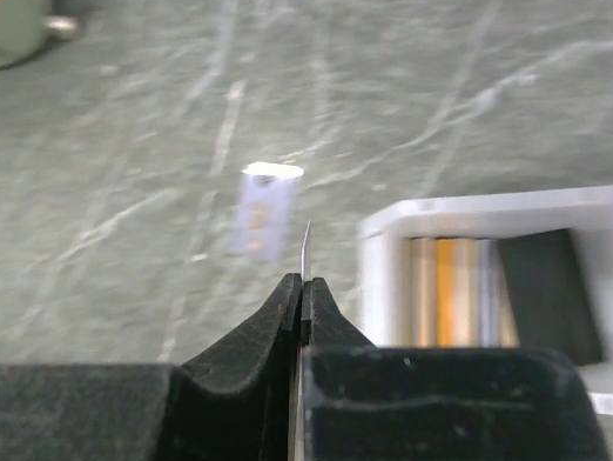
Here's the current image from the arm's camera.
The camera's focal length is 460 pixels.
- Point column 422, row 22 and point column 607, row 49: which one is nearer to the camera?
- Point column 607, row 49.
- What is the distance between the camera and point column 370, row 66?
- 40.3cm.
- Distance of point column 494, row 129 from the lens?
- 35.2cm.
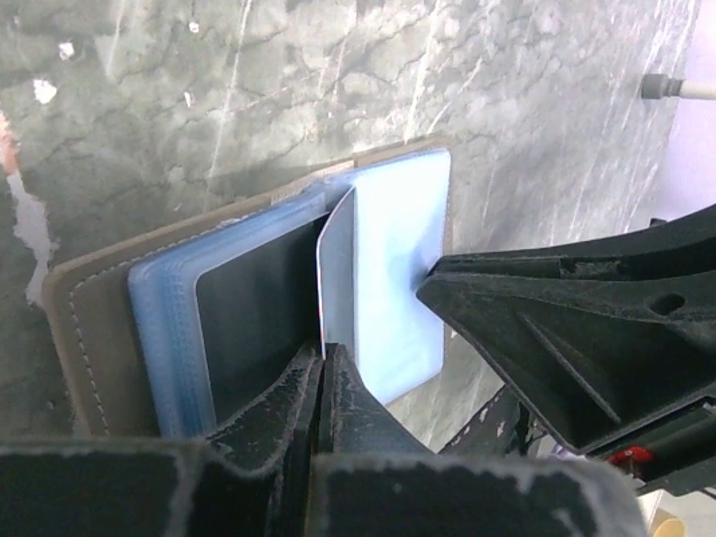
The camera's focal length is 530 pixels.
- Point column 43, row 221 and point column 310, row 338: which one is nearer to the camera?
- Point column 43, row 221.
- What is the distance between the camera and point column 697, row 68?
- 56.3cm.
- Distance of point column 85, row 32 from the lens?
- 10.0cm.
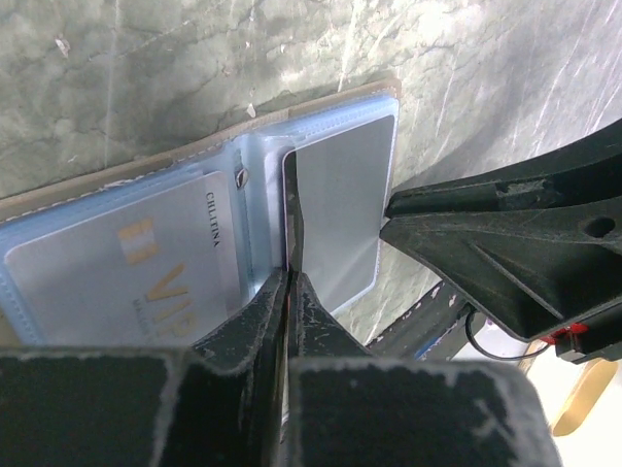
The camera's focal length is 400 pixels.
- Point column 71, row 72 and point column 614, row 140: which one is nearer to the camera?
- Point column 71, row 72.
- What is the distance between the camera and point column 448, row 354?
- 36.6cm.
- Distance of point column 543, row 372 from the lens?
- 73.4cm.
